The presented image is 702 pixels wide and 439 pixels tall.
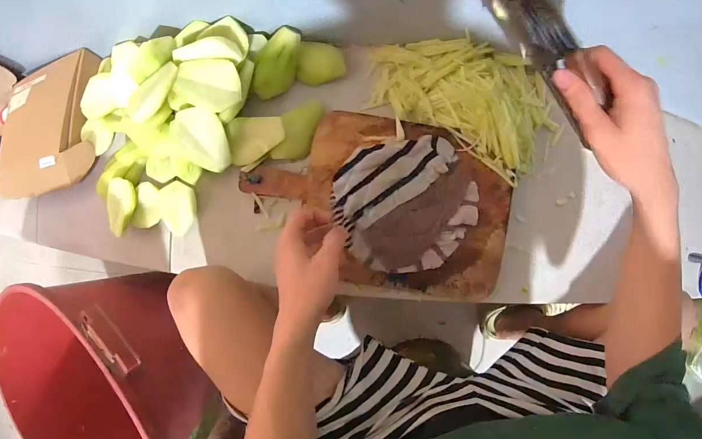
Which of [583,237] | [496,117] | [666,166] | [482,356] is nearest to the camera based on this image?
[666,166]

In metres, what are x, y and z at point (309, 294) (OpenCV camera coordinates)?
(-0.040, 0.070, 0.329)

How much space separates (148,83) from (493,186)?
520 millimetres

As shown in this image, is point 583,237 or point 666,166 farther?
point 583,237

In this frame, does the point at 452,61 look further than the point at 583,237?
No

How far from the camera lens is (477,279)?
47.9cm

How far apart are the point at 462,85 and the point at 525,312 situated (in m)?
0.548

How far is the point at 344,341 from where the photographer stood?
2.786 ft

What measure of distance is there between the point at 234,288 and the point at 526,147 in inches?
18.15

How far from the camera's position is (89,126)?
1.599ft

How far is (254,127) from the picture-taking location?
1.550 feet

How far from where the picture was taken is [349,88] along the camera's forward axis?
0.516m

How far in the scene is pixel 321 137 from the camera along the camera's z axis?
0.486m

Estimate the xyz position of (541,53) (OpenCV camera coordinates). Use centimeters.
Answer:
(16.1, -14.7, 25.1)

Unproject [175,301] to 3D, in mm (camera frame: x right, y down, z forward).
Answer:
(-201, 91, 358)

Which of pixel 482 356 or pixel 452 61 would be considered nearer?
pixel 452 61

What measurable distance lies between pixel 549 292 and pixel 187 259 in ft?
1.942

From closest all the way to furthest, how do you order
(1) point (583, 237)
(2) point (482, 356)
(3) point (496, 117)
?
(3) point (496, 117) < (1) point (583, 237) < (2) point (482, 356)

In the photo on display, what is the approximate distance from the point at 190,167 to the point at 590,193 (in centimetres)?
63.6

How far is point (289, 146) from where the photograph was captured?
499 millimetres

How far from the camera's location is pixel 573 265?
0.500m

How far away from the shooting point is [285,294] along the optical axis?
0.337 m

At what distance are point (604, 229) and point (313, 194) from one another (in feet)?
1.604
